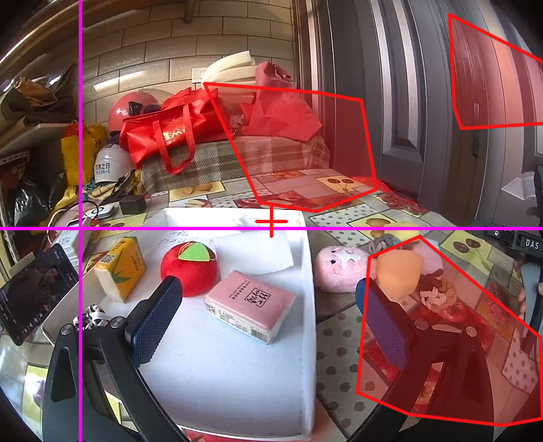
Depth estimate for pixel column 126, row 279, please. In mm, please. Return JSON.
{"result_mm": 196}

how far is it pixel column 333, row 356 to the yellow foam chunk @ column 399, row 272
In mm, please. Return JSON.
{"result_mm": 117}

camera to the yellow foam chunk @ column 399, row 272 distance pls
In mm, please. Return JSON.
{"result_mm": 195}

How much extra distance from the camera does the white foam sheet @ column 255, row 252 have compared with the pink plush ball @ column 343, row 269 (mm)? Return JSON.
{"result_mm": 32}

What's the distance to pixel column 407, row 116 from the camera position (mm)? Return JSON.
{"result_mm": 596}

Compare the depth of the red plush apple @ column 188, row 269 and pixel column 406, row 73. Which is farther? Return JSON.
{"result": "pixel column 406, row 73"}

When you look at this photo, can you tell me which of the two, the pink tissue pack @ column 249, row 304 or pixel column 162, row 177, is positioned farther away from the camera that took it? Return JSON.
{"result": "pixel column 162, row 177"}

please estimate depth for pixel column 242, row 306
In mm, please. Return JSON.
{"result_mm": 168}

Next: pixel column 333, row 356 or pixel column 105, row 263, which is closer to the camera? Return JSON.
{"result": "pixel column 333, row 356"}

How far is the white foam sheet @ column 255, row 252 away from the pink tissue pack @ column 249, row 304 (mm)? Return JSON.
{"result_mm": 77}

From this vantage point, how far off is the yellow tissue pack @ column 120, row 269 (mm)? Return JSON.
{"result_mm": 190}

